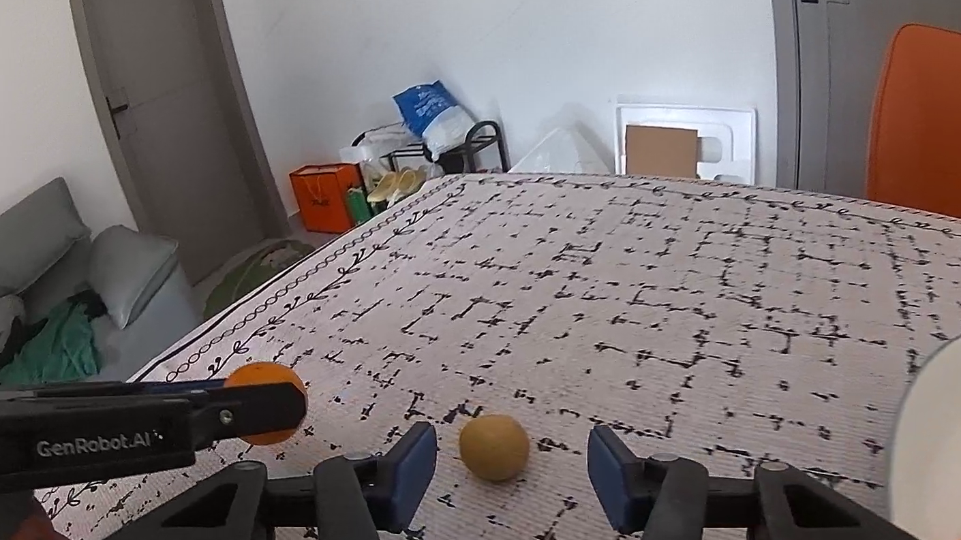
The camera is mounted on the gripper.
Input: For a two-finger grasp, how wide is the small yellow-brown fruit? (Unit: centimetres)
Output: about 2.7 cm
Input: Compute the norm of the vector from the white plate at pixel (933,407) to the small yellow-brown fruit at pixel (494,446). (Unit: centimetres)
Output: about 16.5 cm
